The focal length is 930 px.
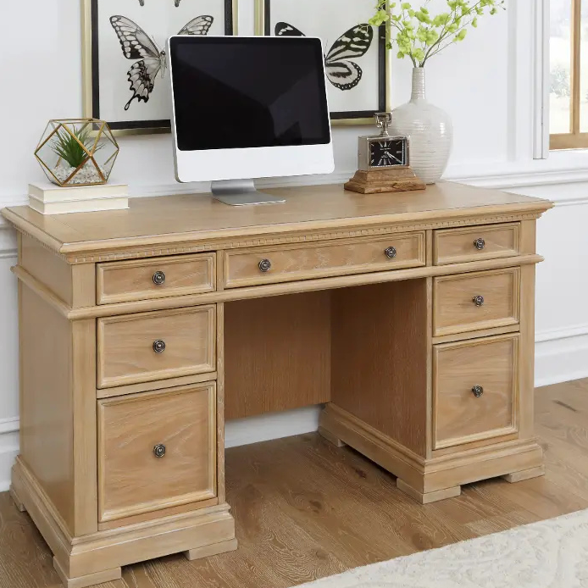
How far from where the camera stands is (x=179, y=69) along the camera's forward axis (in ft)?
7.70

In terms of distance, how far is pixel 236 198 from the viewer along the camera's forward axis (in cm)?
244

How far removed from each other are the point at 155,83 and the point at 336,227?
714 millimetres

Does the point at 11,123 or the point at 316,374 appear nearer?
the point at 11,123

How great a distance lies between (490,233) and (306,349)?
0.72 m

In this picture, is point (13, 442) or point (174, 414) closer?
point (174, 414)

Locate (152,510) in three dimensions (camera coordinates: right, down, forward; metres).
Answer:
(-0.33, 0.50, 2.13)

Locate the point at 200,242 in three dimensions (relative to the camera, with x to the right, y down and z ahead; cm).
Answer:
(-21, -11, 205)

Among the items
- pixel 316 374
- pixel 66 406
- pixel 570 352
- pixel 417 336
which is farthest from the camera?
pixel 570 352

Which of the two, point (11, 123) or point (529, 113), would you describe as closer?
point (11, 123)

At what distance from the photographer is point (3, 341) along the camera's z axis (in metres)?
2.48

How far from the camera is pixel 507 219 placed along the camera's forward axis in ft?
8.06

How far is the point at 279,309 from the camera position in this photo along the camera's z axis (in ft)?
9.09

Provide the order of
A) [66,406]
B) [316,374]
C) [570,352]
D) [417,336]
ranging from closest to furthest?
[66,406] < [417,336] < [316,374] < [570,352]

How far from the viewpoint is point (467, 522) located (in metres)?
2.36

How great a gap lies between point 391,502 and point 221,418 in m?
0.58

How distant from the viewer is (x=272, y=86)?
2467 millimetres

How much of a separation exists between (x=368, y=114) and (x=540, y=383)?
122 centimetres

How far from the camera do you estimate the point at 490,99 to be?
3.11 metres

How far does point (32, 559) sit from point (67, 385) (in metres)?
0.45

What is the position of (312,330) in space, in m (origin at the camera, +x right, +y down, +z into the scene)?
(0.06, 0.11, 2.86)

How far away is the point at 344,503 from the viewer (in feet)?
8.11

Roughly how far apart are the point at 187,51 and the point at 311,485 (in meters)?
1.22
